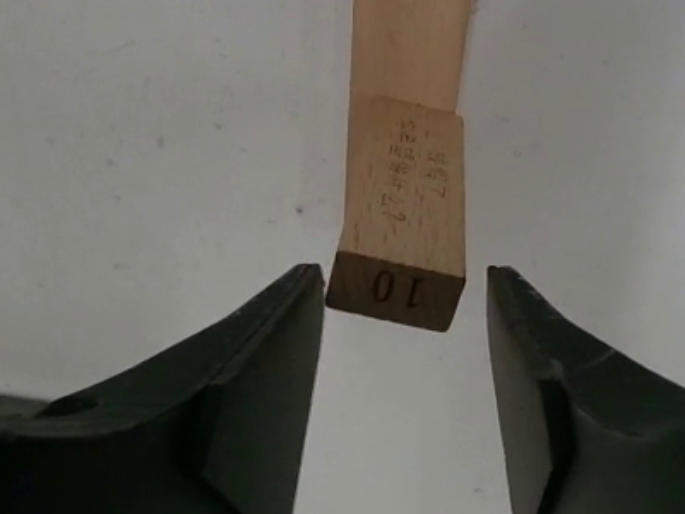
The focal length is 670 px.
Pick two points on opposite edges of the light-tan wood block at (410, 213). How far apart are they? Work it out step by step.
Actual span ≈ 2.5 cm
Endpoints: (347, 206), (464, 220)
Span in pixels = √((464 - 347)² + (220 - 206)²) = 118 px
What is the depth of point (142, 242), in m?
0.23
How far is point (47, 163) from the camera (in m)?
0.22
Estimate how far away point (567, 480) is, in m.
0.07
